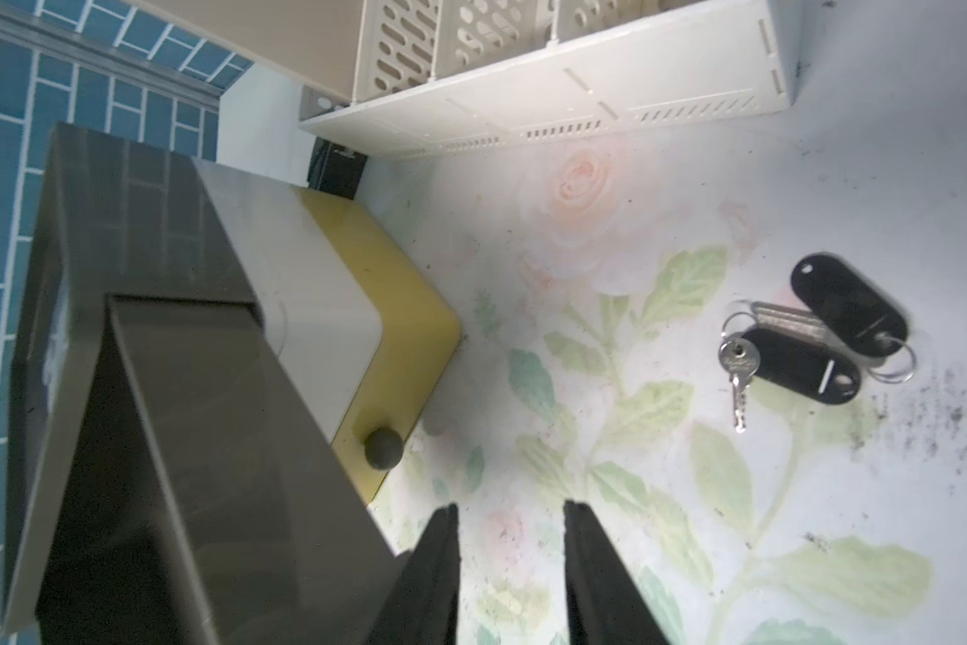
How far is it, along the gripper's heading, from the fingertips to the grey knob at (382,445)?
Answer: 16.7 centimetres
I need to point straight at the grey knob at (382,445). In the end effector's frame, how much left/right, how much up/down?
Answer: 8.8 centimetres left; 15.6 centimetres down
